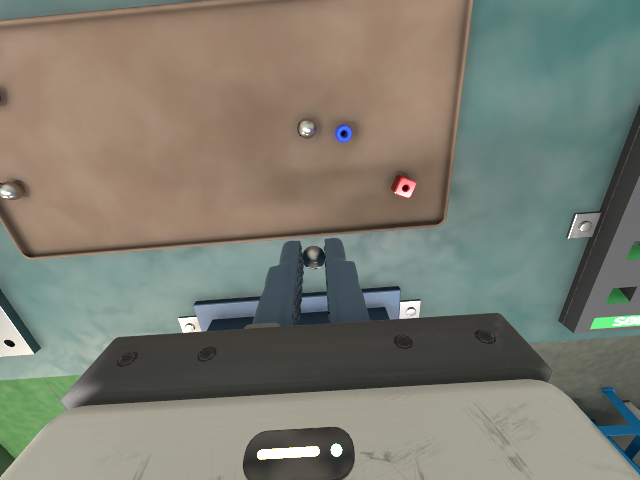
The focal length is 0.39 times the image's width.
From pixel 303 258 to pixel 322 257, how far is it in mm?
11

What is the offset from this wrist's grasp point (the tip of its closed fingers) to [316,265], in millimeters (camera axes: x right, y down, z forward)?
(2, 6, -9)

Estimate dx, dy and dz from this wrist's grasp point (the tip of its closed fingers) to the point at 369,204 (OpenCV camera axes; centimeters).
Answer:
(4.5, -3.8, 5.7)

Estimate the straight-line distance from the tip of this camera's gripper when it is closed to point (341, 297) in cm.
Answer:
6.1

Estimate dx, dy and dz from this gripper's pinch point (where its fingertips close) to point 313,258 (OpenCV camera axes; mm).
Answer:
(0, 2, -11)

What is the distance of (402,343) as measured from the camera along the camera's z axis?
67 millimetres

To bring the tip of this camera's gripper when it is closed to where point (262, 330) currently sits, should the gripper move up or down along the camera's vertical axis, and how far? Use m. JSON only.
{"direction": "down", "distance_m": 0.017}

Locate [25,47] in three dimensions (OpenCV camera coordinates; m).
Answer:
(-0.190, -0.124, 0.172)

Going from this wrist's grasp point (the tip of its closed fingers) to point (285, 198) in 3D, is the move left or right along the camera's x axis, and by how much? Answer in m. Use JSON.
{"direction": "left", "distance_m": 0.024}

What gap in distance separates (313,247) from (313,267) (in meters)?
0.012

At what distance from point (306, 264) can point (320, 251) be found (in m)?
0.011

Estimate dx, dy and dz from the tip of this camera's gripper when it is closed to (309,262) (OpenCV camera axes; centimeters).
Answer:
(-0.2, 0.5, -1.0)

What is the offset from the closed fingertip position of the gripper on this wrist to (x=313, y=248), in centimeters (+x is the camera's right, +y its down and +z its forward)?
(0.0, -0.3, -0.8)

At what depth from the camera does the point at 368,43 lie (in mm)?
175

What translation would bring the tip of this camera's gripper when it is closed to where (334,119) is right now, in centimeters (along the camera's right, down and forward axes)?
(1.4, -9.6, 3.0)

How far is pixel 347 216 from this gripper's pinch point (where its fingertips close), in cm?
7.2

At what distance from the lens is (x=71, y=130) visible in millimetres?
193

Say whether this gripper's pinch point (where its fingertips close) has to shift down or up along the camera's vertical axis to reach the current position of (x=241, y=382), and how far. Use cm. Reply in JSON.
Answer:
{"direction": "down", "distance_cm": 2.4}

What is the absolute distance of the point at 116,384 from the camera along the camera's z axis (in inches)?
2.45

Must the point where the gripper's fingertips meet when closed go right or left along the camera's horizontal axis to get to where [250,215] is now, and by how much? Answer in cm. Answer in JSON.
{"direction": "left", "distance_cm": 5.4}
